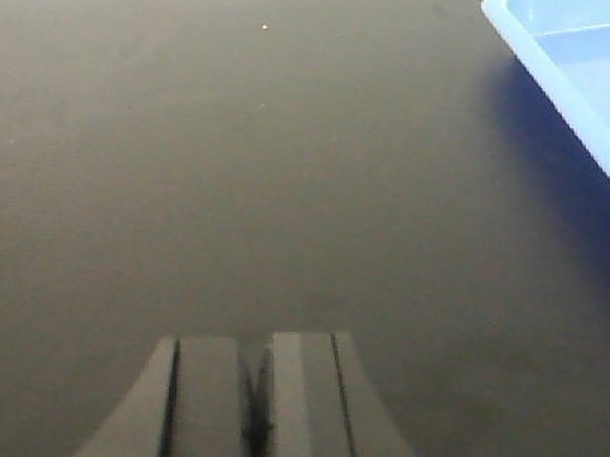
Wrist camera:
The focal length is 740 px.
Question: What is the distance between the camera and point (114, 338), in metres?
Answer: 0.292 metres.

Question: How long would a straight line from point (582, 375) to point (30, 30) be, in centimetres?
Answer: 47.8 centimetres.

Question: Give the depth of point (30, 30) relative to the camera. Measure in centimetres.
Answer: 56.2 centimetres.

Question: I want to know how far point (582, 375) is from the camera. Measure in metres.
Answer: 0.260 metres.

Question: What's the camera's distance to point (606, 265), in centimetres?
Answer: 30.1 centimetres.

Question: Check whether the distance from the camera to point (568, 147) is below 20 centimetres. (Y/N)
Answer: N.

